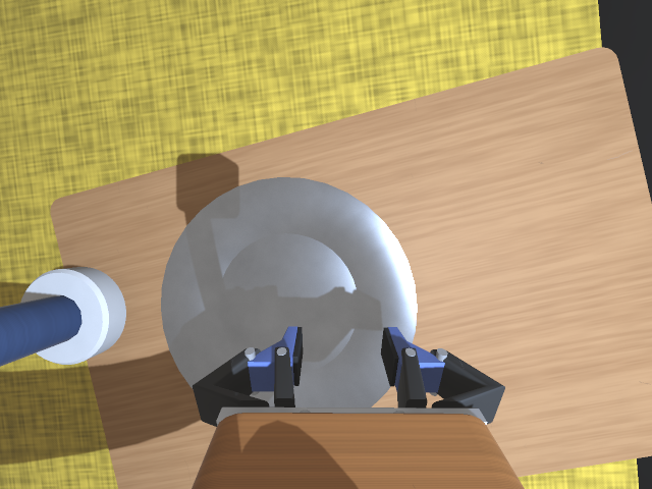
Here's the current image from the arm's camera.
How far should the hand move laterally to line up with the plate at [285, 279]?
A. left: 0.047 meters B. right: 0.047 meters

A

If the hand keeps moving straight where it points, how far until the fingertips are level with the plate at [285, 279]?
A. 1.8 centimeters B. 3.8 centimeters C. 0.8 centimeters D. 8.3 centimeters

D

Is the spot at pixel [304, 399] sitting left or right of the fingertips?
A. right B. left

B

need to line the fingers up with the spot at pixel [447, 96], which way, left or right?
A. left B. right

B

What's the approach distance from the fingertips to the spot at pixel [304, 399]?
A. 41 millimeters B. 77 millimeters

A

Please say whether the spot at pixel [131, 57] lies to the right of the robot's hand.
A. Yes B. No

B

